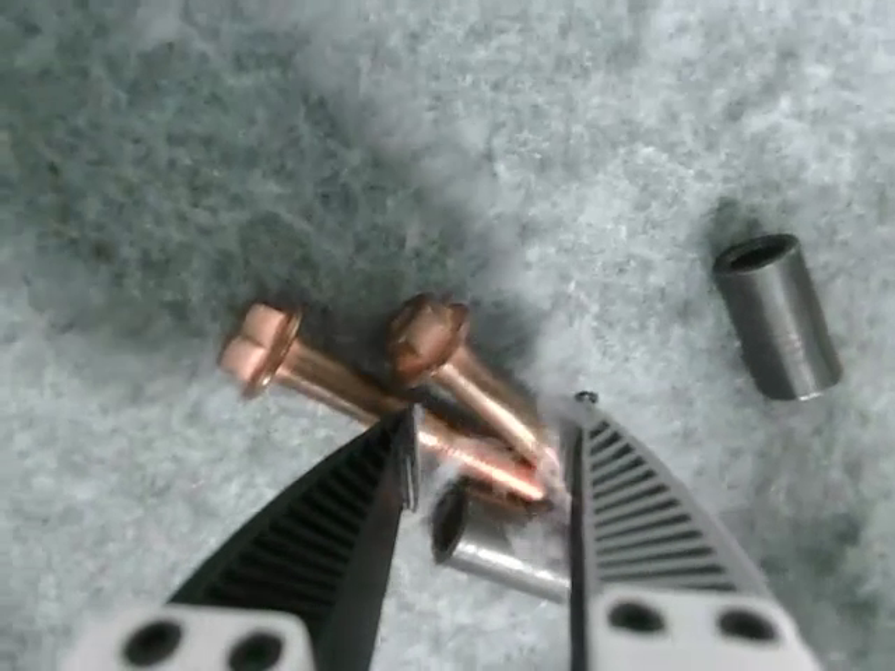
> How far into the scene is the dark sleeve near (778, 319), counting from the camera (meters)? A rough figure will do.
Around 0.13 m.
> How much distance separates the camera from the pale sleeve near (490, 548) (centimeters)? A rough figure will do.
Looks like 13 cm.
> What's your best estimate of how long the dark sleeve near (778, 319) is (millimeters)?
Maybe 37 mm.
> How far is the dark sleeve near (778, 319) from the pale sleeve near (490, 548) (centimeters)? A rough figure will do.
approx 8 cm
